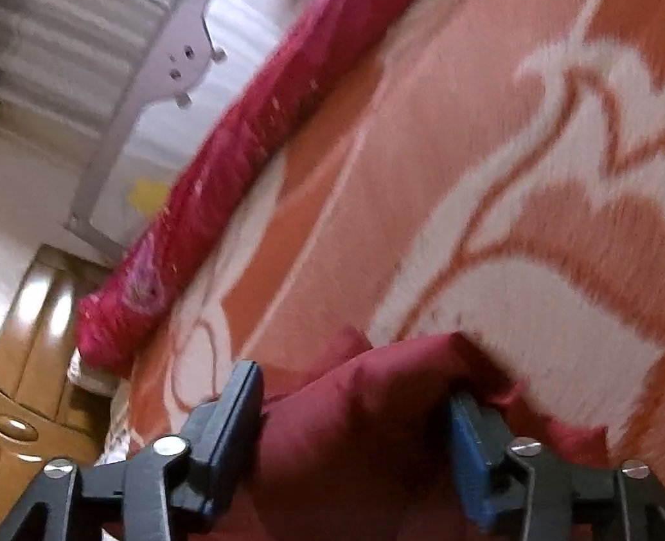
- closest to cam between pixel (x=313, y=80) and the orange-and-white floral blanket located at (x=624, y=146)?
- the orange-and-white floral blanket located at (x=624, y=146)
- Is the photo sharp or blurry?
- Somewhat blurry
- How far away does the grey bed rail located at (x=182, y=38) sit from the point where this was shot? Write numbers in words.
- one hundred nine centimetres
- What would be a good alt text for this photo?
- A tilted view of a black gripper at a piece of dark red cloth on a patterned orange and cream blanket.
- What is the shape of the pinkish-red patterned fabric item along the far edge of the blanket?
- Long and roughly cylindrical
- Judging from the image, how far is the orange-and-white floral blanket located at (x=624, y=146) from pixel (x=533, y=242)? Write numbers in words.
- nine centimetres
